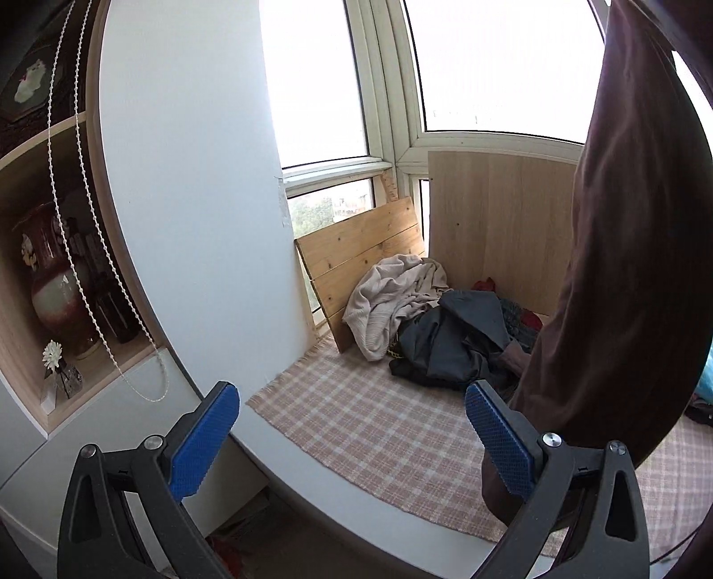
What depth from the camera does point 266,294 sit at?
1.650 ft

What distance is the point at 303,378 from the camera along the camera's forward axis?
1.809 feet

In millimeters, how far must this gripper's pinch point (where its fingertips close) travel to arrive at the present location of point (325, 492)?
328

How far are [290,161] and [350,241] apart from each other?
231 mm

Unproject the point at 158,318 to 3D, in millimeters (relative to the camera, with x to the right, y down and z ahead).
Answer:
(-294, 25, 338)

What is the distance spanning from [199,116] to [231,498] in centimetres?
78.2

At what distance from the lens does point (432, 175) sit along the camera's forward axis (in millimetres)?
674

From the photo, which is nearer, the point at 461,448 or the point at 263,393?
the point at 461,448

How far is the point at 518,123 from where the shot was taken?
0.505 metres

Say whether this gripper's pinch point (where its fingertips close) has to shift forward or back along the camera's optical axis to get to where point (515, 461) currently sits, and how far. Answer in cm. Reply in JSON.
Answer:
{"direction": "back", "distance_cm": 6.7}

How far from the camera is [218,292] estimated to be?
42.1 cm

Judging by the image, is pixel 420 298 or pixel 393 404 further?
pixel 420 298

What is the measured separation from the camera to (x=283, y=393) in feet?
1.717

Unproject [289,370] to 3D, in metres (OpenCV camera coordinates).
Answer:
(-0.139, 0.149, 0.579)

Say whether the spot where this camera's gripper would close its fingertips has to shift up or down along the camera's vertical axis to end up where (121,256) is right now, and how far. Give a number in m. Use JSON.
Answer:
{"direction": "up", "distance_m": 0.100}

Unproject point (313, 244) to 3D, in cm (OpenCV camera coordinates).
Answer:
(-8.0, -11.8, 55.2)

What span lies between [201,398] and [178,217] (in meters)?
0.318

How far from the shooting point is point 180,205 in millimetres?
331

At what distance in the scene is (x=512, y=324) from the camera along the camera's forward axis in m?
0.523

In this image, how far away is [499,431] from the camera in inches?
2.97

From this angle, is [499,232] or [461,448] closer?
[461,448]

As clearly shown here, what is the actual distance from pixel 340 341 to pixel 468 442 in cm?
34.3

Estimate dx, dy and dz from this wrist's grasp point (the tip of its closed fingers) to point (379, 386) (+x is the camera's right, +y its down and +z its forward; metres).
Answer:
(0.050, 0.127, 0.380)

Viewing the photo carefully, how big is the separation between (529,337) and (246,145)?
0.675 m

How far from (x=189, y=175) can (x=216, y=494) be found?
0.640m
